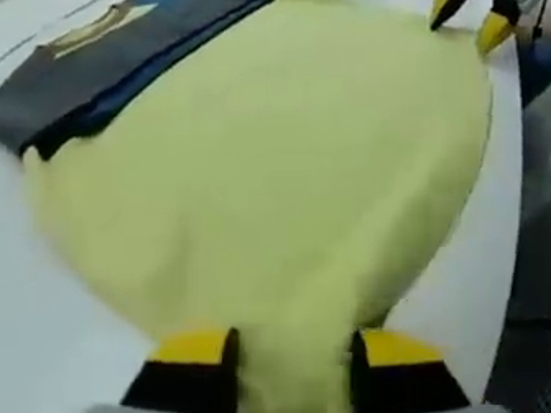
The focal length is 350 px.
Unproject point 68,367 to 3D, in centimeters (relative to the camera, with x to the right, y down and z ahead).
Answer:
(-9.1, 7.1, 12.0)

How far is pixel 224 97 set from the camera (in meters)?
0.225

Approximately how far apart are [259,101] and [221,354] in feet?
0.548

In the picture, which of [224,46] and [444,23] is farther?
[444,23]

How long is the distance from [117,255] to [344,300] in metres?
0.106

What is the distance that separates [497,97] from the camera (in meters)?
0.225

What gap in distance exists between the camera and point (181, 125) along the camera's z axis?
0.209 meters

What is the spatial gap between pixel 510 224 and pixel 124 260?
0.198 meters

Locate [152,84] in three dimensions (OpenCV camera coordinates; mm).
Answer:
(-95, -91, 242)

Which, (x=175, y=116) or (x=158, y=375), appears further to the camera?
(x=175, y=116)

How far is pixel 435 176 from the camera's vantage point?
0.175m

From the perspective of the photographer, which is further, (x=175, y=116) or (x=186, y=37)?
(x=186, y=37)

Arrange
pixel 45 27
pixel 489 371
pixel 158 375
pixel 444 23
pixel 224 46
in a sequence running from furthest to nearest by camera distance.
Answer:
pixel 45 27
pixel 444 23
pixel 224 46
pixel 489 371
pixel 158 375

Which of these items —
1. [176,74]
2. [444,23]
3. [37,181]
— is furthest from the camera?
[444,23]

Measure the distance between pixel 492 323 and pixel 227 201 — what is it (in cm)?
13.9

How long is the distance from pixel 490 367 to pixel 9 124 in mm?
358

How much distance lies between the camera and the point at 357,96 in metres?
0.222

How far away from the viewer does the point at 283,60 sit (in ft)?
0.833

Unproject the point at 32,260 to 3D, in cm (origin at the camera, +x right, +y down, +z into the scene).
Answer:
(-13.1, 3.1, 15.2)

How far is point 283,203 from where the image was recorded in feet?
0.557

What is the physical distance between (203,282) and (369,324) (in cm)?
7.2

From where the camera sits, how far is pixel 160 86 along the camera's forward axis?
23.9cm

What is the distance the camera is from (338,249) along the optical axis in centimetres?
15.3
